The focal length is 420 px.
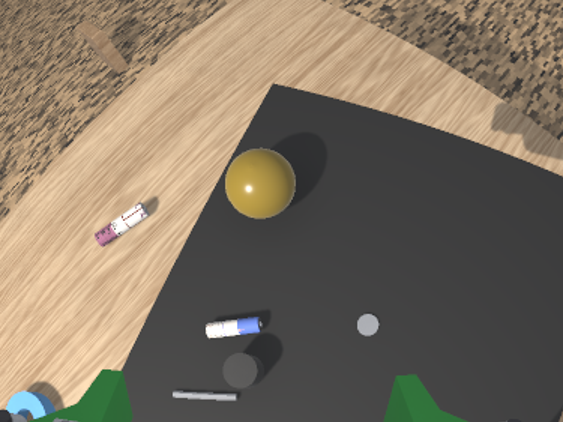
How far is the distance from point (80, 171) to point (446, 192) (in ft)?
1.430

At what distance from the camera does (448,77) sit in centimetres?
44.2

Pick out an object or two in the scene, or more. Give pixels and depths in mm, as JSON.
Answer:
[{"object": "ball", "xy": [260, 183], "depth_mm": 360}, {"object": "cylinder", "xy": [243, 370], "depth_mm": 333}, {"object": "coin", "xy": [368, 325], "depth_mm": 352}, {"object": "battery", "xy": [233, 328], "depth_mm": 362}]

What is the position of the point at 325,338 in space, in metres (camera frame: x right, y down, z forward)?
(0.040, 0.113, 0.357)

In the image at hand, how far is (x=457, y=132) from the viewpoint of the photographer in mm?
412

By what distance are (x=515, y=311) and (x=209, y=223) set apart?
0.314m

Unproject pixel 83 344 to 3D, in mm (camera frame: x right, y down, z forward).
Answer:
(-215, 143, 398)

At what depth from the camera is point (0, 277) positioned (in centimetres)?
45.7

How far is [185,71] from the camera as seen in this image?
523mm

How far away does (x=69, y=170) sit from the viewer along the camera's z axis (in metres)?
0.498

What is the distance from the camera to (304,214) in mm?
408

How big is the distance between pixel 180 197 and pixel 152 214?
0.037 metres

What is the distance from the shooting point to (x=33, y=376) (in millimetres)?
393

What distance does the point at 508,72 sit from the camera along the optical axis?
1320 mm

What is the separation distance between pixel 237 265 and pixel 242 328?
6.6cm
